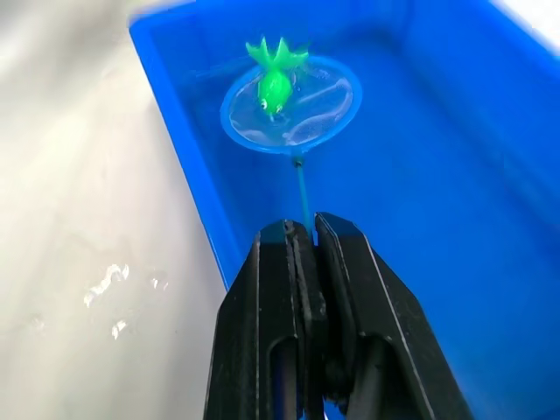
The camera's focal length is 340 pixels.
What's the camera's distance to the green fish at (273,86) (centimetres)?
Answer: 17.7 cm
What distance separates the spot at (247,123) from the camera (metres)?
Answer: 0.179 m
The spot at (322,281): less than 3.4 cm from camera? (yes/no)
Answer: No
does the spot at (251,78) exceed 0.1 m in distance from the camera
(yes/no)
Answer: Yes
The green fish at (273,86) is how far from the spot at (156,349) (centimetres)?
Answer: 15.6 cm
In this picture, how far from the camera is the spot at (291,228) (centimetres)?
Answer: 8.1 cm
